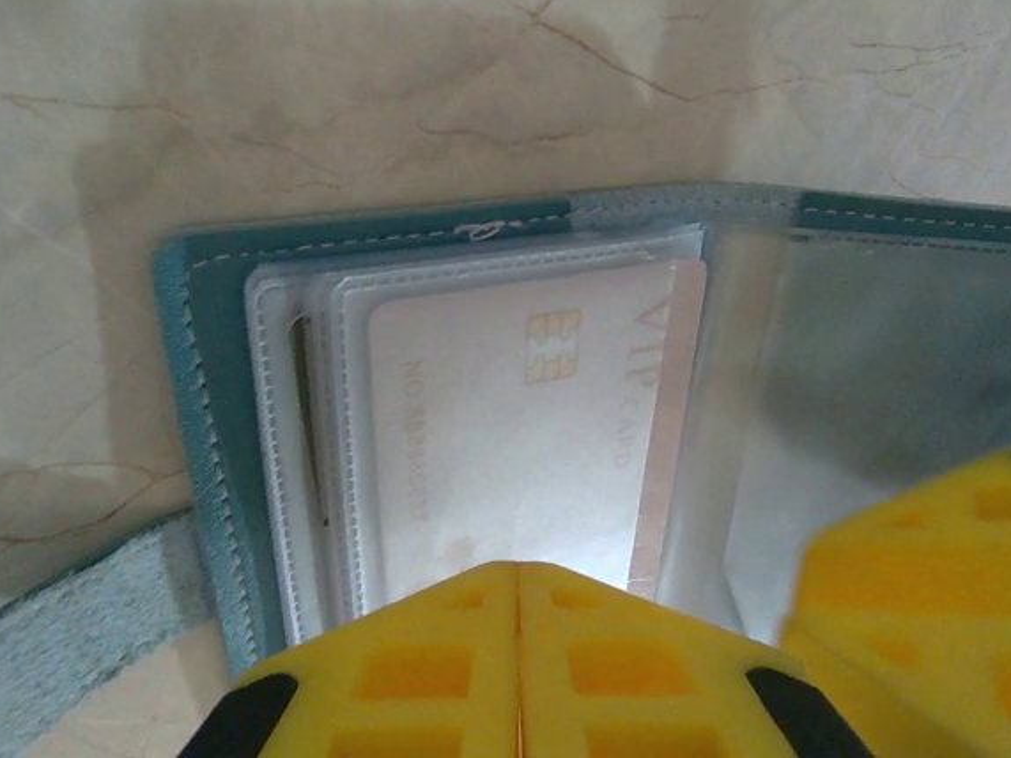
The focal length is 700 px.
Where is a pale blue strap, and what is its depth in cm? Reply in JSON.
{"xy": [62, 634], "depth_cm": 9.0}
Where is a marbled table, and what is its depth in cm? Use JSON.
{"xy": [489, 52], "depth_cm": 9.3}
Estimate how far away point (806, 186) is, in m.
0.129
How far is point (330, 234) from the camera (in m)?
0.091
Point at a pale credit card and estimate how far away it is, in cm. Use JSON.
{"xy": [507, 422], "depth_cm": 10.5}
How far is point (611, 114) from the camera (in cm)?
10.5
